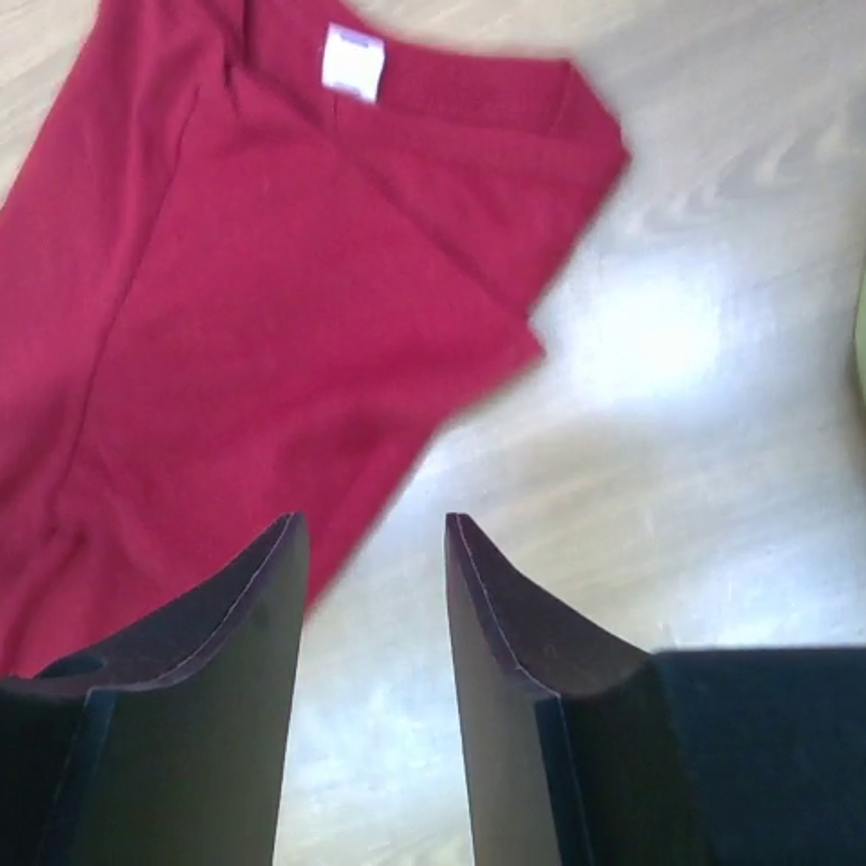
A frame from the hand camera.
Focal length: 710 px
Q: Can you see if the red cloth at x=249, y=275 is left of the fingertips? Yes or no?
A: yes
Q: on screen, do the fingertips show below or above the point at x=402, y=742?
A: The fingertips appear above the point at x=402, y=742 in the picture.
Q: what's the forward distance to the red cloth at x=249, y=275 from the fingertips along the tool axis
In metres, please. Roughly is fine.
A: I'd say 0.17 metres.
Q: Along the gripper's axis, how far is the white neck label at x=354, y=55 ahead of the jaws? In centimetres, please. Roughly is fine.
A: 23 centimetres or so.
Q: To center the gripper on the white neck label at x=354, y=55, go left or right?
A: Left, as far as I can tell.
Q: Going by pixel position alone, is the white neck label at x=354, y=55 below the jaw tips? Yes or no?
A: No.
